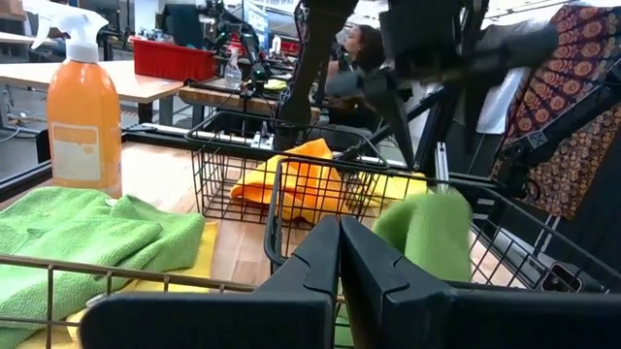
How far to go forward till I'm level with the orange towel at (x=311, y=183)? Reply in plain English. For the fingertips to be even with the orange towel at (x=311, y=183), the arm must advance 372 mm.
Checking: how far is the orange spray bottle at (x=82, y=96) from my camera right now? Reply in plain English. The orange spray bottle at (x=82, y=96) appears at a camera distance of 392 mm.
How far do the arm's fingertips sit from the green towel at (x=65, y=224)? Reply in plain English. From the fingertips, the distance to the green towel at (x=65, y=224) comes to 354 mm.
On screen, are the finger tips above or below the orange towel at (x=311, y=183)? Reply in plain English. In the image, the finger tips are below the orange towel at (x=311, y=183).
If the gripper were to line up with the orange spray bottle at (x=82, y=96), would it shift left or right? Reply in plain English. Aligning the TCP with the orange spray bottle at (x=82, y=96) requires a shift to the left.
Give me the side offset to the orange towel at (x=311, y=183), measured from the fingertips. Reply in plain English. Seen from the wrist camera, the orange towel at (x=311, y=183) is offset from the fingertips by 13 mm to the left.
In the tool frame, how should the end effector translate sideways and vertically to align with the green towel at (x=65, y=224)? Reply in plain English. Aligning the claw with the green towel at (x=65, y=224) in the gripper frame takes 275 mm to the left and 105 mm down.
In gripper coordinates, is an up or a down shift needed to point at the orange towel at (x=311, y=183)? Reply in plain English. In the gripper frame, the vertical direction toward the orange towel at (x=311, y=183) is down.
